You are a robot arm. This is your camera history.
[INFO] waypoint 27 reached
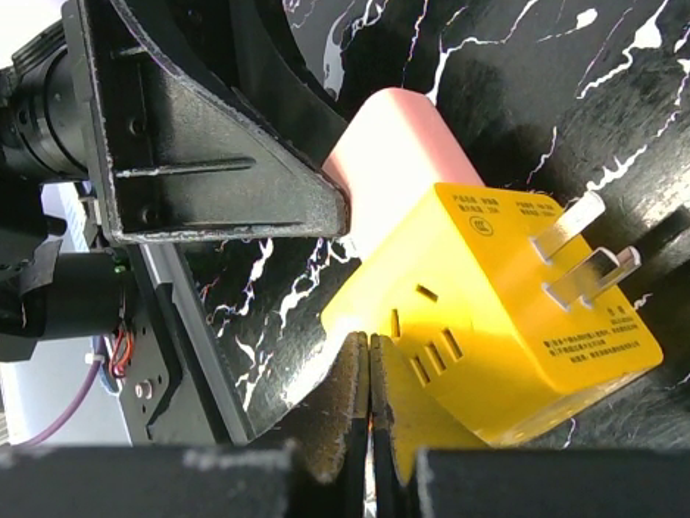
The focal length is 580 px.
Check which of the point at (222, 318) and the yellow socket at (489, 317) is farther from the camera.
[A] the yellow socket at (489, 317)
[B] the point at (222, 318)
B
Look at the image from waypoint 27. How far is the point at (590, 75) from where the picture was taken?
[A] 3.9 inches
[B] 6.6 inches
B
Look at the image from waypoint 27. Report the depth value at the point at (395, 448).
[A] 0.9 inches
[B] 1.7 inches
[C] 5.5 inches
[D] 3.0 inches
D
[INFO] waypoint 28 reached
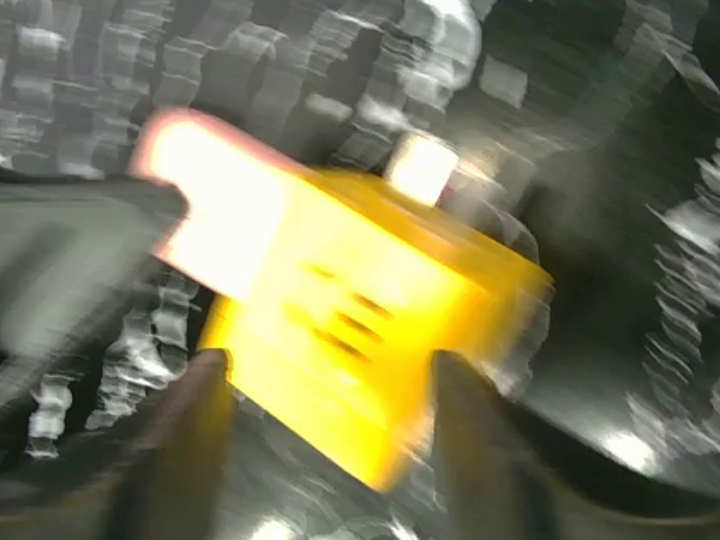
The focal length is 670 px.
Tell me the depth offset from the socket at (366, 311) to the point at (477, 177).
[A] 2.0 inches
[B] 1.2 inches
A
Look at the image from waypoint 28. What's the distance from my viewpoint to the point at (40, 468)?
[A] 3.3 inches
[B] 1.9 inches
A
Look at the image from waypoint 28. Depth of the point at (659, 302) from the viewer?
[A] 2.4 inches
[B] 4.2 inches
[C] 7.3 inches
C
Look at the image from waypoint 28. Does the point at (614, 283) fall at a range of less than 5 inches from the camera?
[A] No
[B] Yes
A
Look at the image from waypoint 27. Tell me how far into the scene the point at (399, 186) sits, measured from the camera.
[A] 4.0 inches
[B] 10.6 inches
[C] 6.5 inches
C
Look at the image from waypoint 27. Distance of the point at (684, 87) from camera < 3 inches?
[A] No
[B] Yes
A
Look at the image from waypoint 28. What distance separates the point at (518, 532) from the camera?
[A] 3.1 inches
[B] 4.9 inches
A
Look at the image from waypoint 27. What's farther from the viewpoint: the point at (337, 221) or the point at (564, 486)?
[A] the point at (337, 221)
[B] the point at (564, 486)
A
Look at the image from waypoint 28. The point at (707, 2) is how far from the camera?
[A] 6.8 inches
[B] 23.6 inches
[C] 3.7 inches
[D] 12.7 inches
A
